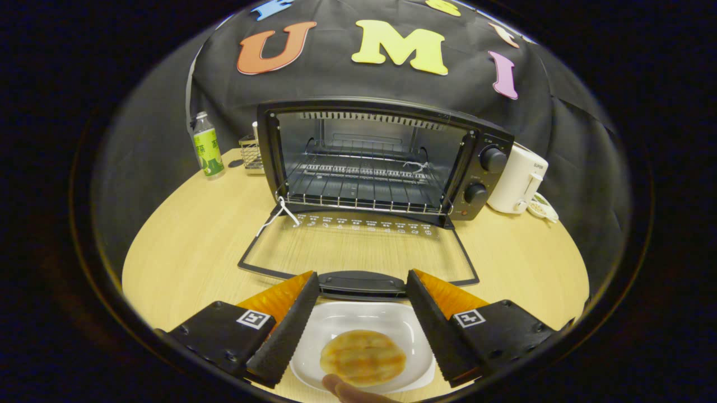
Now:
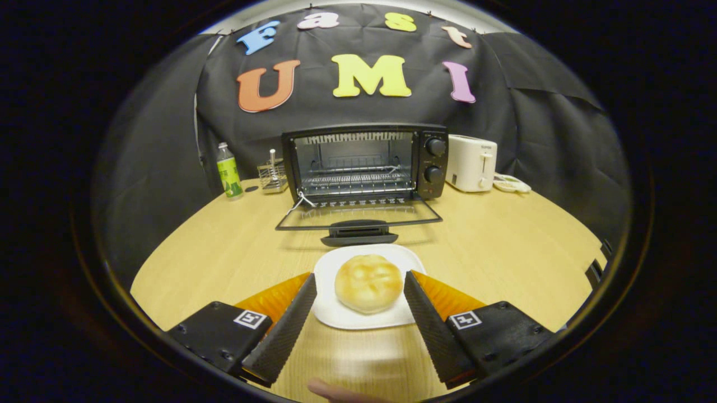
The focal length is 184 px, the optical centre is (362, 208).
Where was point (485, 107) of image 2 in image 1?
[524, 107]
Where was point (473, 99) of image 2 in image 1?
[515, 96]
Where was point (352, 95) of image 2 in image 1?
[374, 63]
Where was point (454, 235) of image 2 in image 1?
[478, 286]
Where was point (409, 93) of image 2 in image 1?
[445, 71]
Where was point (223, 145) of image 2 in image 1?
[202, 115]
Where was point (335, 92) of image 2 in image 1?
[354, 56]
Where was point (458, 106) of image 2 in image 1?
[498, 99]
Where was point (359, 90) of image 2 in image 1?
[385, 58]
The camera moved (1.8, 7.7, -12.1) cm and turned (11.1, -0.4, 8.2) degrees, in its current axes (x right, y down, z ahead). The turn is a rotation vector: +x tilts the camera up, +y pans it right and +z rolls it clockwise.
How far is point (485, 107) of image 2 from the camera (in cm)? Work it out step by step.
In image 1: (524, 107)
Lens distortion: too large to triangulate
Depth ≈ 66.5 cm
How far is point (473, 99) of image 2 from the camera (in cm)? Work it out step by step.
In image 1: (515, 96)
Lens distortion: too large to triangulate
Depth ≈ 63.6 cm
